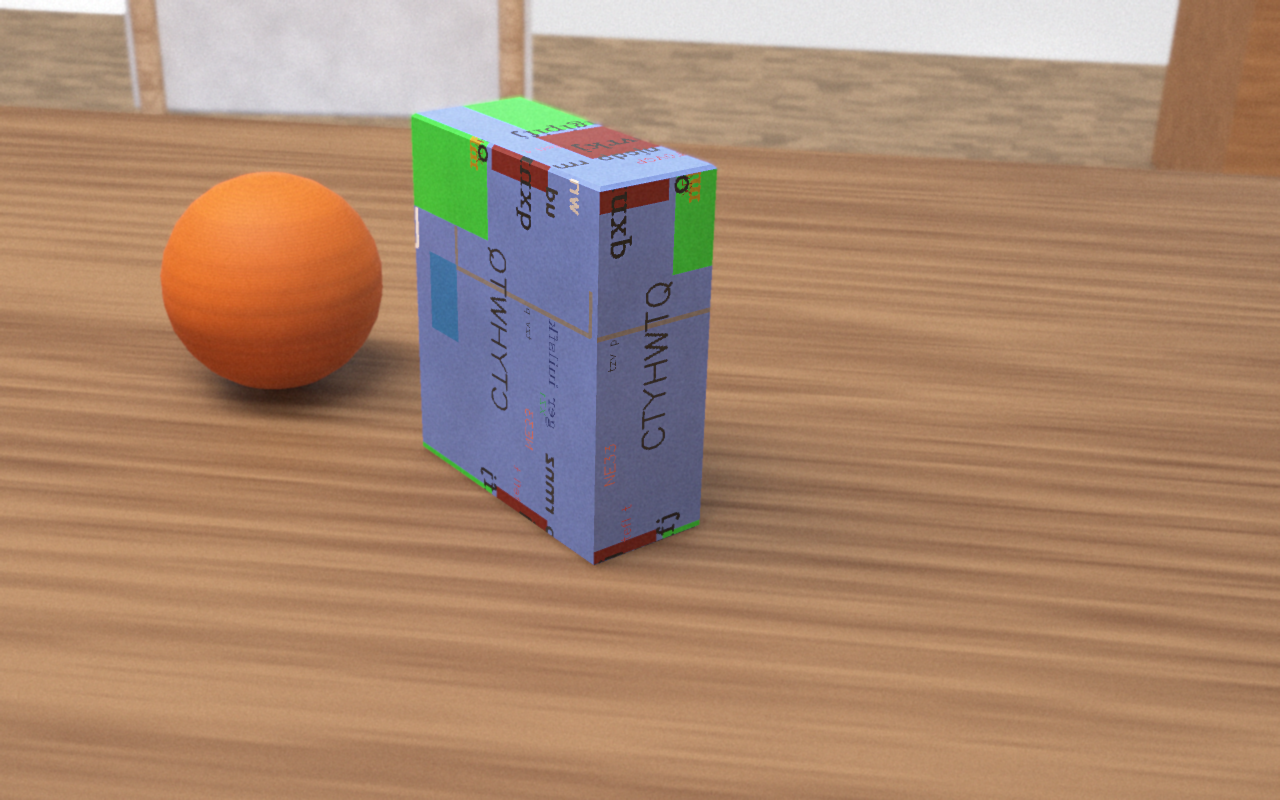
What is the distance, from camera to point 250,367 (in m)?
0.376

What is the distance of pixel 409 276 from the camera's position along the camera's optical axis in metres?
0.480

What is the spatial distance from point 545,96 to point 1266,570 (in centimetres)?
368.8

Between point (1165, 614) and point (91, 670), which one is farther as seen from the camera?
point (1165, 614)

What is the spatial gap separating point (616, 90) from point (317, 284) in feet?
12.143

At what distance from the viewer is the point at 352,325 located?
381 mm

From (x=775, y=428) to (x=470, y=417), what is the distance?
84 mm

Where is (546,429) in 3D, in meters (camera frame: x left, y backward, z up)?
(0.020, -0.320, -0.006)

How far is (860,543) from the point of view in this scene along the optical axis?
332 mm

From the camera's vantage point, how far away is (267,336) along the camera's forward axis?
0.369m

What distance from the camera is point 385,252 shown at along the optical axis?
1.643 ft

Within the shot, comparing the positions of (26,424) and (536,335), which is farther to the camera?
(26,424)

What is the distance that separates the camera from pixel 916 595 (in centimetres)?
31.3

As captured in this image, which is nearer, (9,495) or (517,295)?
(517,295)

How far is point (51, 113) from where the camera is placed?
657 millimetres

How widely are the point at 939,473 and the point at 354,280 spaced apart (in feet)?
0.505

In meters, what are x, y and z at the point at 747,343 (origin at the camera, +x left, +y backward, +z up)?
(-0.032, -0.437, 0.017)
